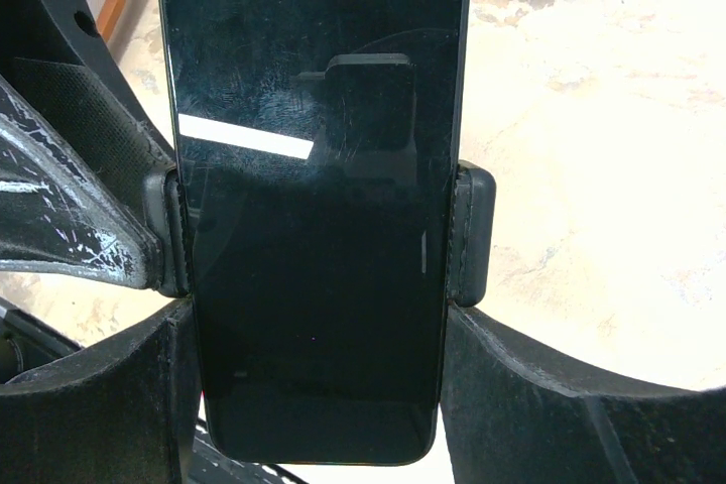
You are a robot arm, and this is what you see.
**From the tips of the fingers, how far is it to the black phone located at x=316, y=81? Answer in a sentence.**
From the fingertips, the distance to the black phone comes to 7.2 cm.

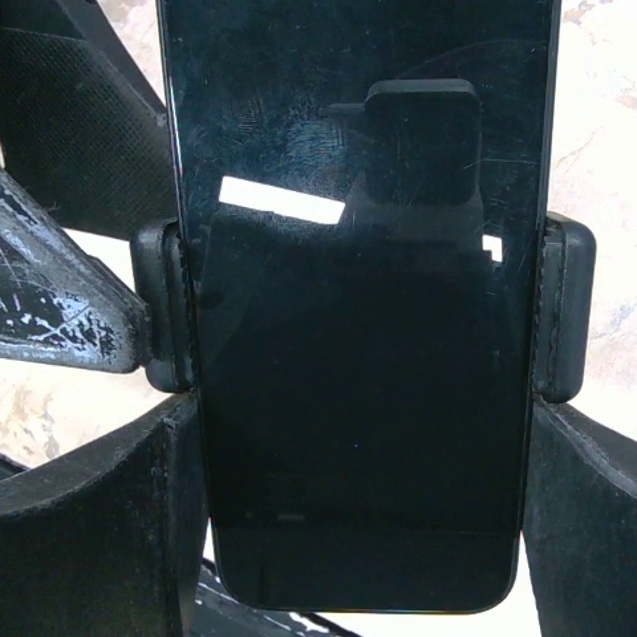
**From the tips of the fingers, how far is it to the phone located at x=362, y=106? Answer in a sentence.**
From the fingertips, the distance to the phone comes to 7.1 cm.

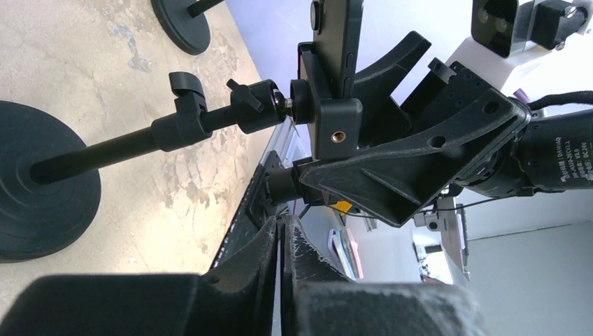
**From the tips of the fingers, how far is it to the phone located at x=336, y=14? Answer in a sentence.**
From the fingertips, the distance to the phone located at x=336, y=14 comes to 10.0 cm.

